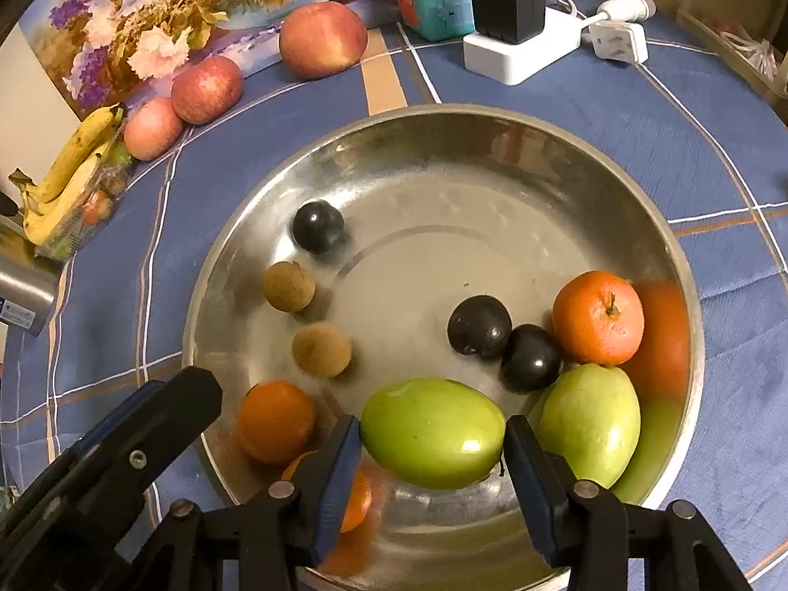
Input: From where this photo was taken, how far away is the smooth green oval fruit? (in millimeters) Roughly is fine.
Output: 99 mm
Input: need width of the smooth green oval fruit
(in millimeters) Roughly is fine.
Output: 47 mm
Input: What's the range from the camera to the stemmed mandarin? (in millimeters) Roughly is fine.
Output: 116 mm
